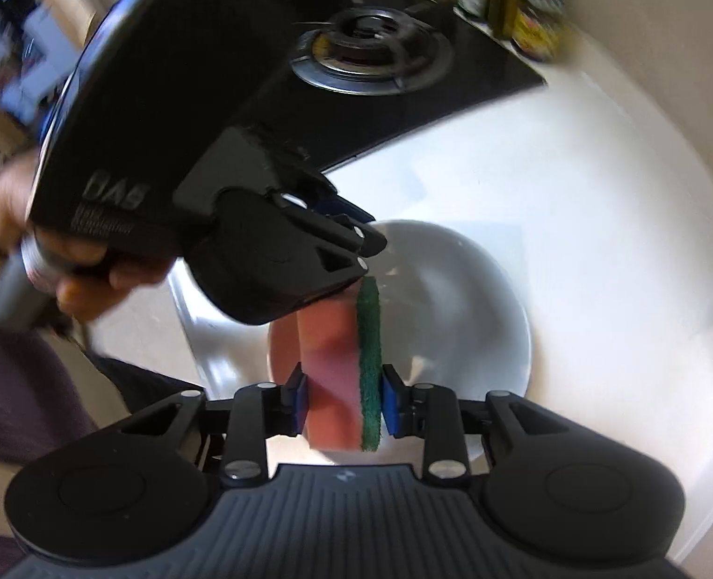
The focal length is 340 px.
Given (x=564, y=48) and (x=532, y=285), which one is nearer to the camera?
(x=532, y=285)

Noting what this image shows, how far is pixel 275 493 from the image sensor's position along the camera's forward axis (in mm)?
50

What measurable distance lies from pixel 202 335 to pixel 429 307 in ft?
0.599

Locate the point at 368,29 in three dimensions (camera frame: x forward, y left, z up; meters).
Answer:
(0.334, -0.017, 0.313)

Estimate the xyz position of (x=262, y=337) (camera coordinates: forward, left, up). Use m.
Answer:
(0.263, 0.072, -0.037)

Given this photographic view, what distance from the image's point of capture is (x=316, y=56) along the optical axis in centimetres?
35.2

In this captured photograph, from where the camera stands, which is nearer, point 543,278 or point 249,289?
point 249,289

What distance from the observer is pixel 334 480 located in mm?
55

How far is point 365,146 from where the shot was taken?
311 mm

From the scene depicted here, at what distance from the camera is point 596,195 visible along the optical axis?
29.1 cm

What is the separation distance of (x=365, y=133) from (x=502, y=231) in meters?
0.159

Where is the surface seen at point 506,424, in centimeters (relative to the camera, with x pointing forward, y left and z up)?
(7.1, -3.4, -3.1)

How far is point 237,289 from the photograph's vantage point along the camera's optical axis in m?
0.094

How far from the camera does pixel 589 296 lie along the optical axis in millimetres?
260

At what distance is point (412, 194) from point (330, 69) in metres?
0.193

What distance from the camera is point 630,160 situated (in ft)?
0.994

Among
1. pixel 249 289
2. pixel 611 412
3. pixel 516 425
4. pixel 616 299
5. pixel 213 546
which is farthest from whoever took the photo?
pixel 616 299

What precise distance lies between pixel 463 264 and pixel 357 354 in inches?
6.24

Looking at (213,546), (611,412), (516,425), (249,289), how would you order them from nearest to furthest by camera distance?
(213,546) < (516,425) < (249,289) < (611,412)

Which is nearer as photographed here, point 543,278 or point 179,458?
point 179,458

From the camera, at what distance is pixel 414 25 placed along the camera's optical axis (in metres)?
0.322

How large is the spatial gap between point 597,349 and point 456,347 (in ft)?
0.443

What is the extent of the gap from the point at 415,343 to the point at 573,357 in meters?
0.138
